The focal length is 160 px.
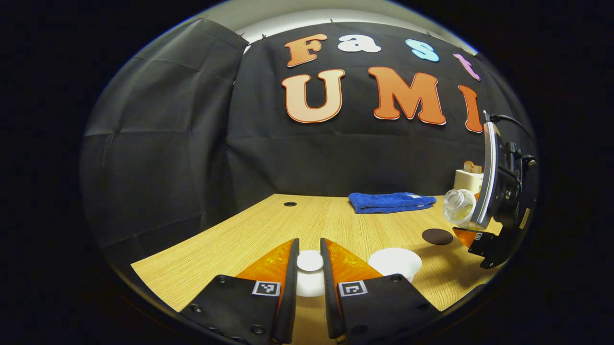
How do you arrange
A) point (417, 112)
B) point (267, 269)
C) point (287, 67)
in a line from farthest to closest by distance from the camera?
point (287, 67)
point (417, 112)
point (267, 269)

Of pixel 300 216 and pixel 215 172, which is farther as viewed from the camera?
pixel 215 172

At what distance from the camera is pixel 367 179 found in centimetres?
63.9

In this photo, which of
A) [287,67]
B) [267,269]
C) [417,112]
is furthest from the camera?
[287,67]

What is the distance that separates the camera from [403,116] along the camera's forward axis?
53.8 cm

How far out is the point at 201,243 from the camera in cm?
30.2

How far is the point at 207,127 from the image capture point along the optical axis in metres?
0.611

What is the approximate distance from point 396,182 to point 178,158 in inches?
38.27

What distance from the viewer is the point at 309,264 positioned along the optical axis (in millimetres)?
95

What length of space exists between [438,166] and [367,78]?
57.0 centimetres

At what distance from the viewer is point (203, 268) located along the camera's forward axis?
0.677 ft

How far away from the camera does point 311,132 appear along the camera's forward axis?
0.664 metres

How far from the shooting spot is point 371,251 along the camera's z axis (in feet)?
0.960

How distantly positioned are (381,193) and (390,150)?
0.223 m

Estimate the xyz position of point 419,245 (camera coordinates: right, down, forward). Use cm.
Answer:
(27.7, 19.8, 26.7)

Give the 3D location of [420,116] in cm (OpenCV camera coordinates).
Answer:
(50.4, -30.0, 49.8)

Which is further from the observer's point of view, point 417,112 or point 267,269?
point 417,112

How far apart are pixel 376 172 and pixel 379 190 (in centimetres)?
9.4

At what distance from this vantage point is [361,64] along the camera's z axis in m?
0.522

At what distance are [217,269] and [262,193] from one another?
1.968 ft

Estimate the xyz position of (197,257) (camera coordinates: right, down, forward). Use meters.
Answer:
(-0.258, 0.218, 0.239)

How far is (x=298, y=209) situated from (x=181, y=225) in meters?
0.558
